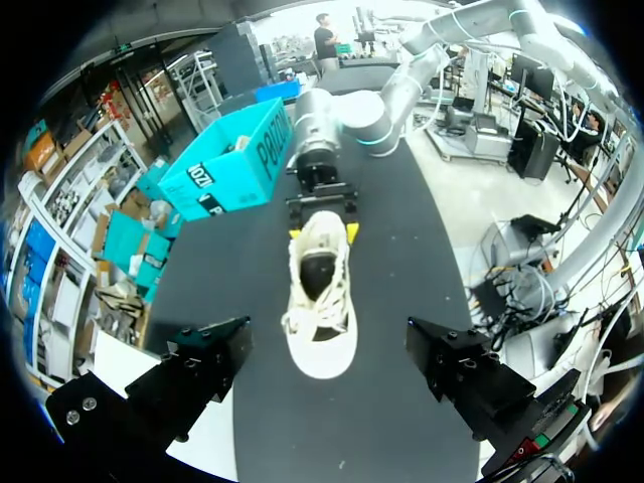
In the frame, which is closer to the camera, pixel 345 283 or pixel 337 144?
pixel 345 283

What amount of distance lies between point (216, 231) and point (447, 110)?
7.874 ft

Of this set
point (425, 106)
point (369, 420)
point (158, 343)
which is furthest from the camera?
point (425, 106)

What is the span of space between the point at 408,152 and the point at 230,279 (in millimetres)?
546

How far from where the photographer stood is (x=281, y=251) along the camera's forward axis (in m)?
0.405

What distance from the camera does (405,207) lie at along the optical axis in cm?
41.0

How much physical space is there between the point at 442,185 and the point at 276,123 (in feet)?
4.404

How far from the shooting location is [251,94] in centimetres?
123.4

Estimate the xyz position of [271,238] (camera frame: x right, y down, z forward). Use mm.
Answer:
(-117, -17, 428)

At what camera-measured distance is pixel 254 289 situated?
0.369 meters

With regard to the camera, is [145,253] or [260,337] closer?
[260,337]

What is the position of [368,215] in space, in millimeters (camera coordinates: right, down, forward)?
(80, -62, 414)

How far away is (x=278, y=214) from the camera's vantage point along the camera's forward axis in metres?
0.463

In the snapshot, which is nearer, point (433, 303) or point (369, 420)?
point (369, 420)

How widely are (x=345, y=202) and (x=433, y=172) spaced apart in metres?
1.486

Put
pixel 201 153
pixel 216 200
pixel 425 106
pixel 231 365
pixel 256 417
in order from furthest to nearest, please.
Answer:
pixel 425 106 → pixel 201 153 → pixel 216 200 → pixel 256 417 → pixel 231 365

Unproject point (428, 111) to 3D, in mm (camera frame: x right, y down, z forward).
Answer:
(1305, -1778, 2139)

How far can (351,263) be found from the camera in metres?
0.362

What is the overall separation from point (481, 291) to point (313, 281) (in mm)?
973

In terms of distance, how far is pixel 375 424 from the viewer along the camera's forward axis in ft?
0.691

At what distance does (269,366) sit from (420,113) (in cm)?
288.5

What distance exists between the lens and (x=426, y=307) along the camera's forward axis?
29.3 centimetres

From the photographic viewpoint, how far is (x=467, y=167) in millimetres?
1478
